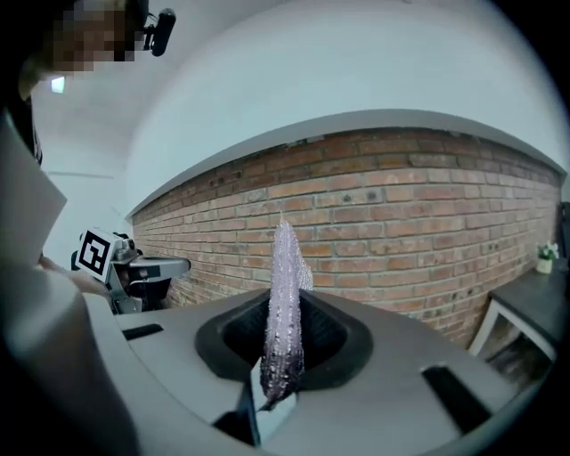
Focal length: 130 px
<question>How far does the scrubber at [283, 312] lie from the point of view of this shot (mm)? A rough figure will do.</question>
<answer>74</answer>
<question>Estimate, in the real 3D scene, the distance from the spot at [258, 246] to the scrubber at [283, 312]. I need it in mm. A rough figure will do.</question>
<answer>505</answer>
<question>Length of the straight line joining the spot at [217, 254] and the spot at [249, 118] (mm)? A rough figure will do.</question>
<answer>639</answer>
